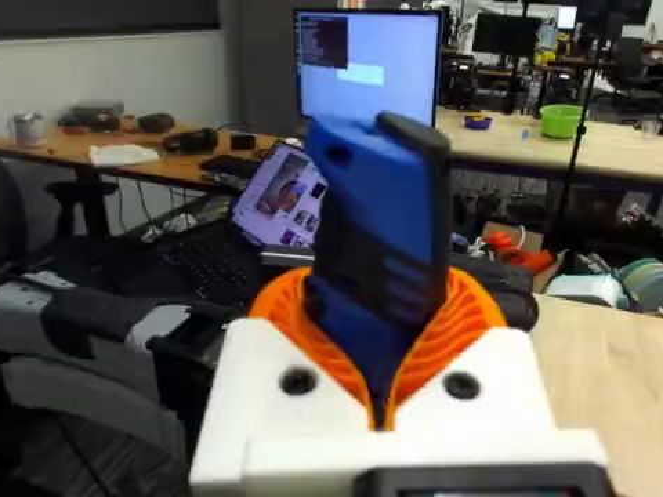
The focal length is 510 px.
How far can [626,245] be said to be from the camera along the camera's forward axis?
8.706ft

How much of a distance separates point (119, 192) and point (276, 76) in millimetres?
1130

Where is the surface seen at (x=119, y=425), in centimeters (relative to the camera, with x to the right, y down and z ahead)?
(-17.5, 14.7, 43.1)

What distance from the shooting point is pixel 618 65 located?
5.70 m

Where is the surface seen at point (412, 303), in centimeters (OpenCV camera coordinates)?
(2.7, 1.8, 16.5)

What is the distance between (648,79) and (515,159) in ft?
14.89

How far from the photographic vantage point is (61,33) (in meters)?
2.17

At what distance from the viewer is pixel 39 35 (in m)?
2.09

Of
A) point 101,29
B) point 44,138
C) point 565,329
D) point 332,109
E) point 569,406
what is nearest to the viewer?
point 569,406

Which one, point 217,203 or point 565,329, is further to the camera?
point 217,203

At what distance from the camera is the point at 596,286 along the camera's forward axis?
38.30 inches

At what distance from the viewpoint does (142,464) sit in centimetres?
147.8

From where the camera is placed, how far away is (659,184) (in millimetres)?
2354

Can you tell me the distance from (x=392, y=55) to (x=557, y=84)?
3.14 meters

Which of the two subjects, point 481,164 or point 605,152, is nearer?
point 481,164

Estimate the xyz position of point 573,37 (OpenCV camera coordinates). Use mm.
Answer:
(2696, -2348, 5427)

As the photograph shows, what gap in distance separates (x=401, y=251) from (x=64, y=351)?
36.1 cm

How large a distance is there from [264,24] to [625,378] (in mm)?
2838

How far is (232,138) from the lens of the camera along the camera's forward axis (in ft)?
6.22

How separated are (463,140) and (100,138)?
1.77 metres

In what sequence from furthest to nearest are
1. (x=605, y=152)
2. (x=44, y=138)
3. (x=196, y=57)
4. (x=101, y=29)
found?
(x=196, y=57), (x=605, y=152), (x=101, y=29), (x=44, y=138)

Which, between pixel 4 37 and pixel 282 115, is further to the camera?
pixel 282 115

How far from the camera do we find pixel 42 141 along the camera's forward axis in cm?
187.2
